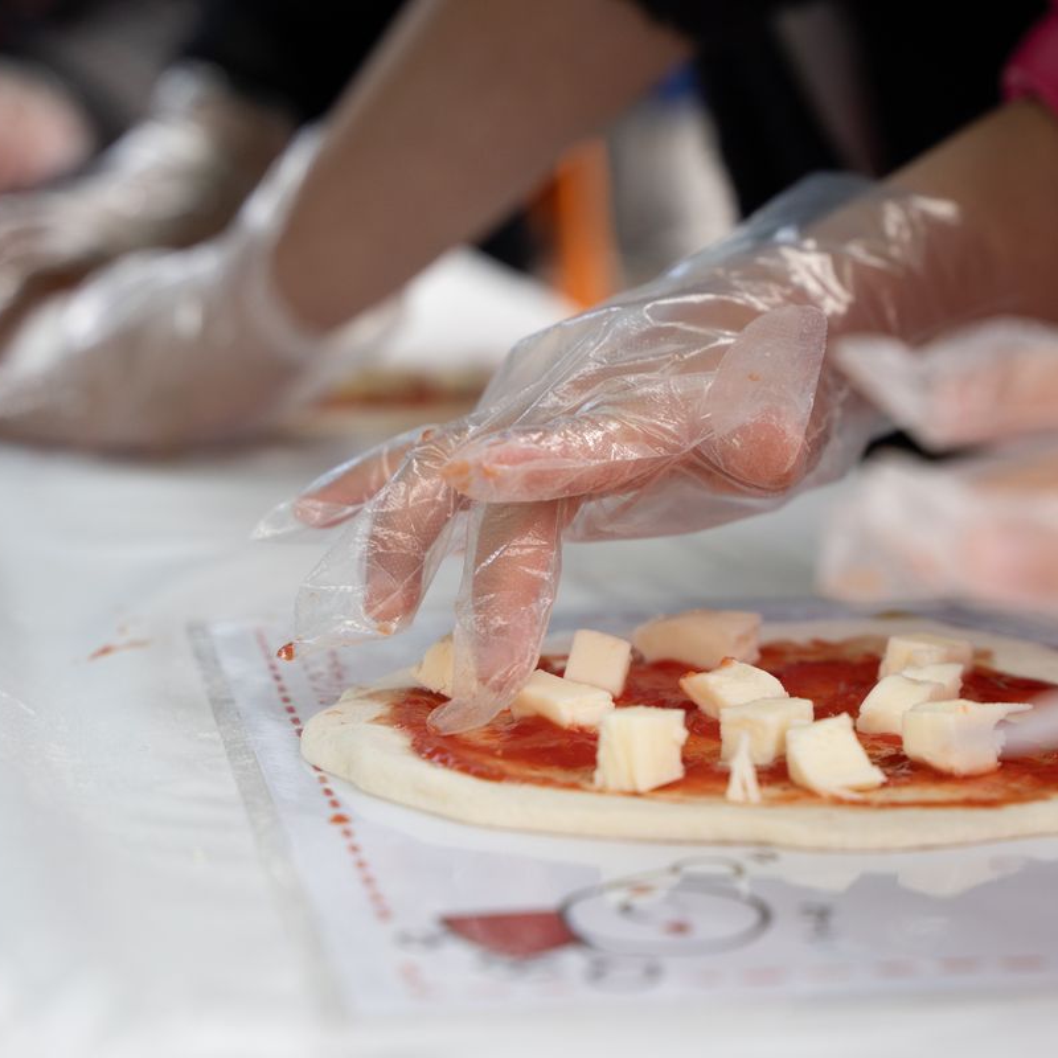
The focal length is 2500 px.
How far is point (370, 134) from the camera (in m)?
0.872
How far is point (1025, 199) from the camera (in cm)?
73.3
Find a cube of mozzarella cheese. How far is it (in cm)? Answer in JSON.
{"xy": [700, 636], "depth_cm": 63.3}
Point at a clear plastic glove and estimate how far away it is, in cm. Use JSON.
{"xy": [630, 426], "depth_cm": 59.6}
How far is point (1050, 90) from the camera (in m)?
0.742
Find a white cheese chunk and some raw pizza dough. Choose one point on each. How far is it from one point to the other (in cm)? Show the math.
White cheese chunk: at (958, 734), depth ≈ 56.0 cm
Raw pizza dough: at (771, 824), depth ≈ 53.2 cm
Difference across the image ≈ 4.6 cm
Depth difference = 56.0 − 53.2 = 2.8 cm
Total distance = √(difference across the image² + depth difference²) = √(4.6² + 2.8²) = 5.4 cm
